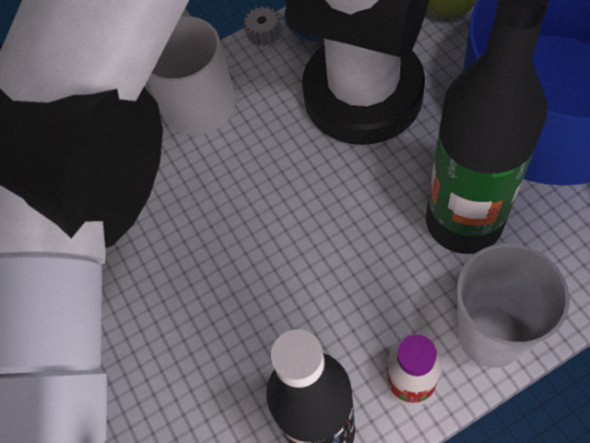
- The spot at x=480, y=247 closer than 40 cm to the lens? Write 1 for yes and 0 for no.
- 0
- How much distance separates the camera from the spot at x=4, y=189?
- ~36.4 cm.
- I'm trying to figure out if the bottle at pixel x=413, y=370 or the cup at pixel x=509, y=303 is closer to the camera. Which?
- The bottle.
